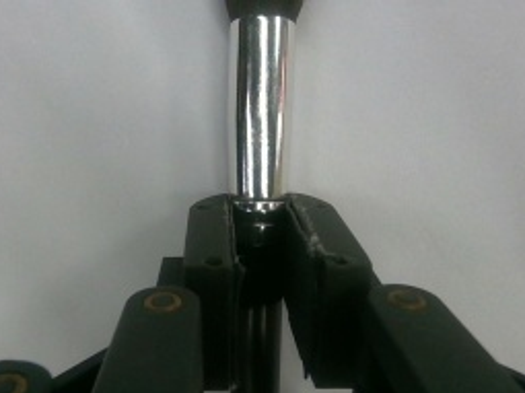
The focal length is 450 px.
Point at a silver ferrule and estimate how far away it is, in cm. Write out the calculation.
Pixel: (260, 36)
Edges: (229, 112), (289, 114)
Size in pixels = sqrt((289 - 229)^2 + (114 - 112)^2) = 60 px
True size ≈ 1.2 cm
Distance = focal length * true size / size in pixels = 450 * 1.2 / 60 = 9.0 cm
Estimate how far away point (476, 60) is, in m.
0.101
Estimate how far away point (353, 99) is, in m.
0.103
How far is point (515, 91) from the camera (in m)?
0.102
